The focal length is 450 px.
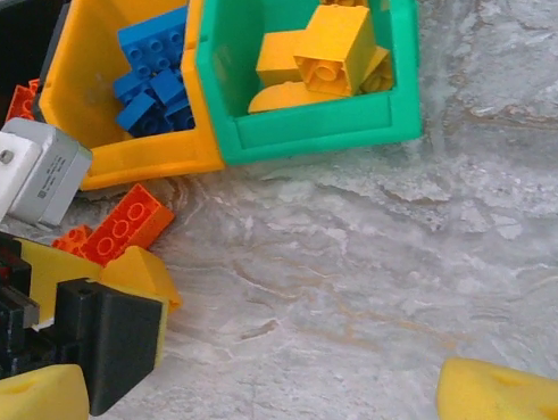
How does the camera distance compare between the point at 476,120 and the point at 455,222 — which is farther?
the point at 476,120

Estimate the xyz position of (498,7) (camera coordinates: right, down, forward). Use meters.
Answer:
(0.145, -0.134, 0.301)

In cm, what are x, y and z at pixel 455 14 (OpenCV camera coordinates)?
(12.1, -13.4, 31.0)

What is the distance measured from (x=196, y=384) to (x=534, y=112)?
0.255 metres

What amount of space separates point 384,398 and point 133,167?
0.213 metres

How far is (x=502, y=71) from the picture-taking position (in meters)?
0.280

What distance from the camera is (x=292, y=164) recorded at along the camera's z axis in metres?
0.304

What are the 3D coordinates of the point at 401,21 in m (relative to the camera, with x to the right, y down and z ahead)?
(0.061, -0.095, 0.226)

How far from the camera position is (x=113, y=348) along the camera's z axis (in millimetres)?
194

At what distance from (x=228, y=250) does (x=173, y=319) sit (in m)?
0.057

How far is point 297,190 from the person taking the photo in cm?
29.4

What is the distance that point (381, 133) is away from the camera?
0.253 metres

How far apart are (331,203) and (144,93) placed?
0.166 m

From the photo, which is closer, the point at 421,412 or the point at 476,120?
the point at 421,412

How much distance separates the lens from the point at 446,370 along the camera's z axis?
9.3 centimetres

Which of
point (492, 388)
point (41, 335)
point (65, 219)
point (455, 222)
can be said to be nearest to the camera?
point (492, 388)

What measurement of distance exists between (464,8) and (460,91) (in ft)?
0.228

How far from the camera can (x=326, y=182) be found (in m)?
0.289

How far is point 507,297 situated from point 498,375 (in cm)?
16.3

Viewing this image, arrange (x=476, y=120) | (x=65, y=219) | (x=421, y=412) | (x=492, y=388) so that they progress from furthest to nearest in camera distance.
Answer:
(x=65, y=219)
(x=476, y=120)
(x=421, y=412)
(x=492, y=388)

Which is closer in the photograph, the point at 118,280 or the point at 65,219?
the point at 118,280

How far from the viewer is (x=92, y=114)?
0.332 m

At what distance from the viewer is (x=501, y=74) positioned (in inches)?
11.01
